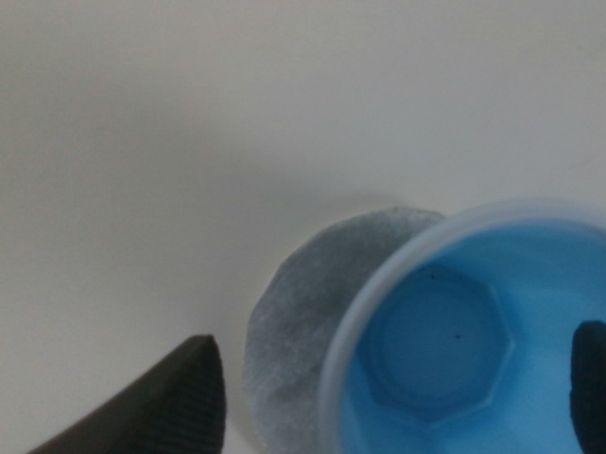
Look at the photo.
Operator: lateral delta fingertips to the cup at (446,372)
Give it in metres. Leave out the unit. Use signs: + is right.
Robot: 0.017
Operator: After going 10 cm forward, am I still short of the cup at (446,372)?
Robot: no
